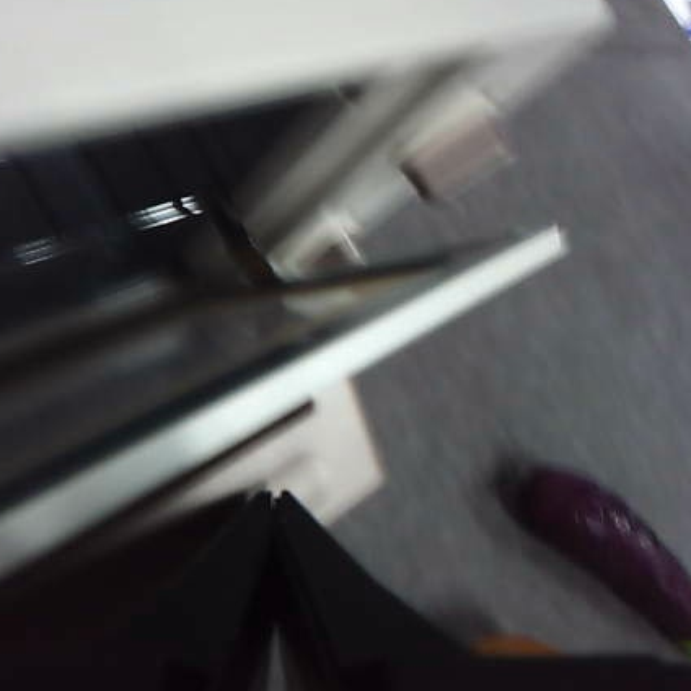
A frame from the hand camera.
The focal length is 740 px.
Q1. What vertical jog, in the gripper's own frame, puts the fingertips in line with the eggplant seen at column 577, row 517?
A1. It's 5.5 in down.

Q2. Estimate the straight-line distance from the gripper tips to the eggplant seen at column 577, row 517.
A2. 12.4 in in a straight line.

